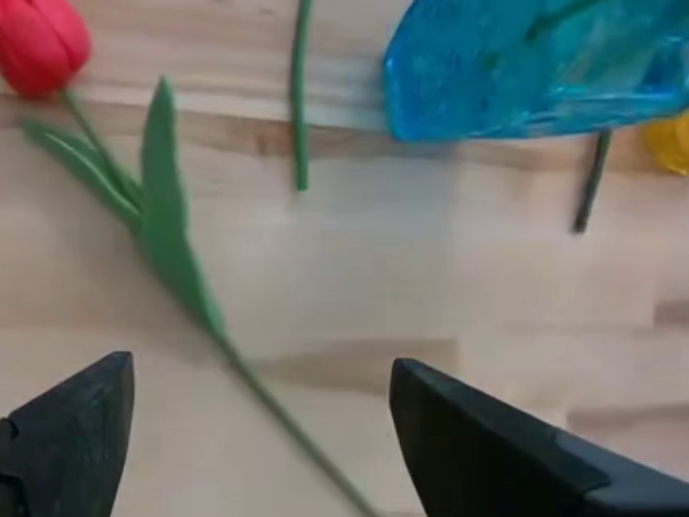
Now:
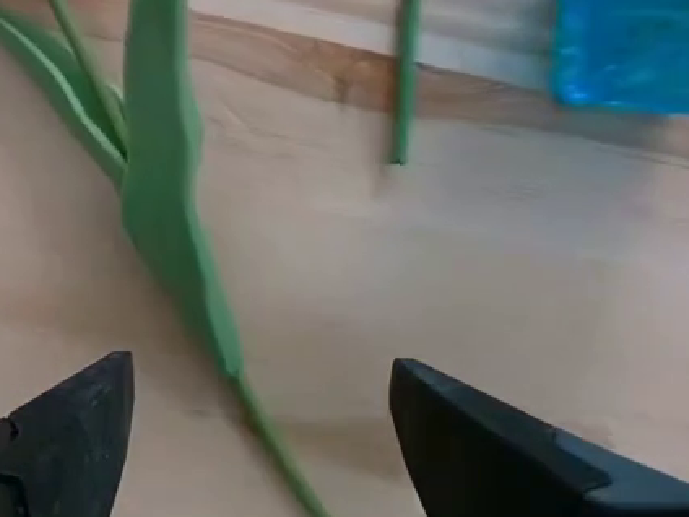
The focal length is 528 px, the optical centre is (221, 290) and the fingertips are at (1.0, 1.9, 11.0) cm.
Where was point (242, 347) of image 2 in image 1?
[225, 317]
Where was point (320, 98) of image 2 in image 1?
[249, 154]
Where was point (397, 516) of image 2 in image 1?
[354, 420]
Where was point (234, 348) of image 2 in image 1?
[220, 319]
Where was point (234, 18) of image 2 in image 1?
[191, 110]
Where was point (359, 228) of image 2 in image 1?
[286, 232]
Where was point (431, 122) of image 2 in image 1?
[320, 160]
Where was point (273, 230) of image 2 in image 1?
[232, 241]
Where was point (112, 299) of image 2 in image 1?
[132, 303]
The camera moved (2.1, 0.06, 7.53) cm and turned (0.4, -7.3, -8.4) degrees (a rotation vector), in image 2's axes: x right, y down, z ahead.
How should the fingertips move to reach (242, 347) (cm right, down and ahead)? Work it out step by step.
Same point in image 1: (225, 317)
Lens distortion: small
With the camera's turn undone = (225, 317) rotated by (-0.4, 7.3, 8.4) degrees = (288, 326)
Disparity in x = 288 − 242 = 46 px
Pixels from centre = 288 − 221 = 67 px
Depth = (focal length × move right − pixels from centre × move ahead) ÷ disparity = (528 × 2.1 − 67 × 7.53) ÷ 46 = (1108.8 − 504.51) ÷ 46 = 604.29 ÷ 46 = 13.1 cm
Right of the camera = (x − centre x) × depth ÷ focal length = (242 − 221) × 13.1 ÷ 528 = 0.5 cm
Down from the camera = (y − centre y) × depth ÷ focal length = (347 − 290) × 13.1 ÷ 528 = 1.4 cm
Offset = (right, down, depth) − fingertips = (0.5, 1.4, 13.1) − (1.0, 1.9, 11.0) = (-0.5, -0.5, 2.1) cm
Would closing now pinch that exact spot? no
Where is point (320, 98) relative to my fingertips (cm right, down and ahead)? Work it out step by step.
Same point in image 1: (249, 154)
Lens distortion: small
With the camera's turn undone = (249, 154) rotated by (-0.4, 7.3, 8.4) degrees = (337, 166)
Disparity in y = 166 − 98 = 68 px
Pixels from centre = 166 − 290 = -124 px
Depth = (focal length × move down − pixels from centre × move ahead) ÷ disparity = (528 × 0.06 − (-124) × 7.53) ÷ 68 = (31.68 − (-933.72)) ÷ 68 = 965.4 ÷ 68 = 14.2 cm
Right of the camera = (x − centre x) × depth ÷ focal length = (320 − 221) × 14.2 ÷ 528 = 2.7 cm
Down from the camera = (y − centre y) × depth ÷ focal length = (98 − 290) × 14.2 ÷ 528 = -5.2 cm
Offset = (right, down, depth) − fingertips = (2.7, -5.2, 14.2) − (1.0, 1.9, 11.0) = (1.7, -7.1, 3.2) cm
Would closing now pinch that exact spot? no
